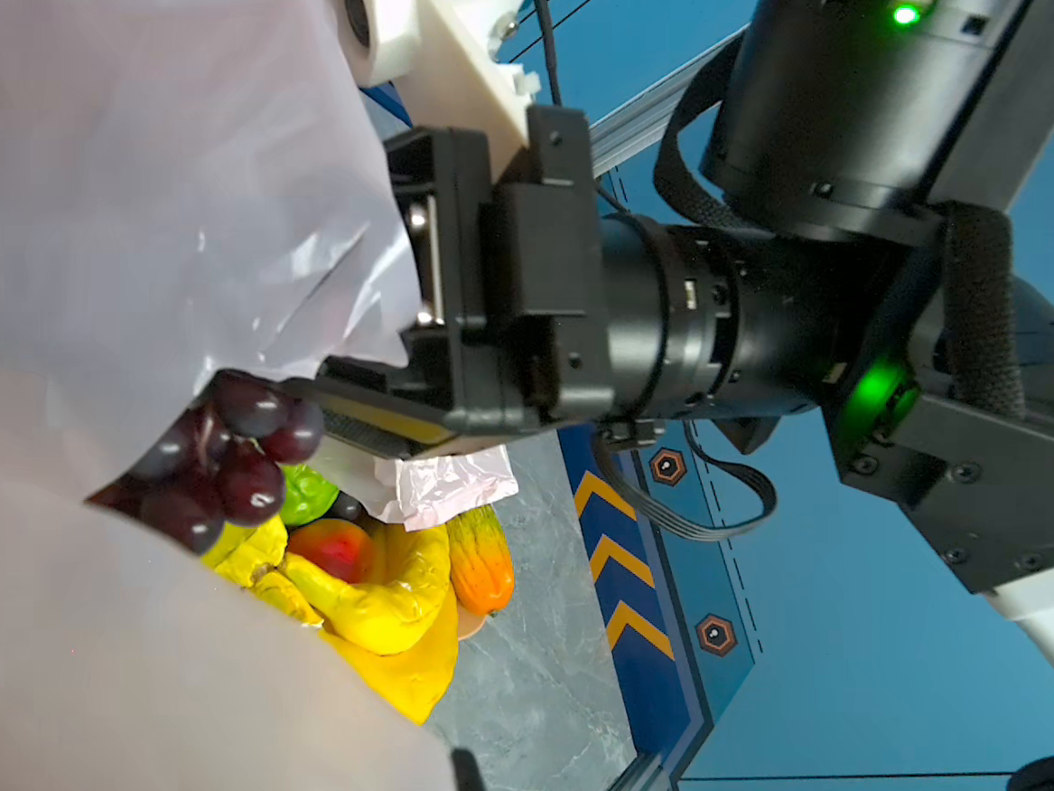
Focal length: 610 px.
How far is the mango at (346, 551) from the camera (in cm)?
32.0
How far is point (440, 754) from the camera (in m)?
0.079
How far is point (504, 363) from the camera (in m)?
0.136
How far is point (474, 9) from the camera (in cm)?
16.5
